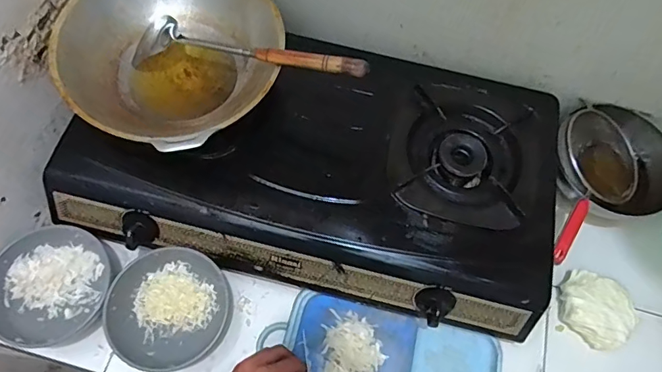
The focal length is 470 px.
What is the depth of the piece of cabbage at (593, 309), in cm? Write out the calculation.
Edges: (596, 273), (596, 350)
True span: about 11.7 cm
Span in pixels = 350 - 273 = 77 px
Distance = focal length * true span / span in pixels = 470 * 11.7 / 77 = 71.4 cm
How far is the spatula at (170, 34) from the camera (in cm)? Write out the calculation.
Edges: (134, 52), (366, 61)
True span: about 30.9 cm
Span in pixels = sqrt((366 - 134)^2 + (61 - 52)^2) = 232 px
Distance = focal length * true span / span in pixels = 470 * 30.9 / 232 = 62.6 cm
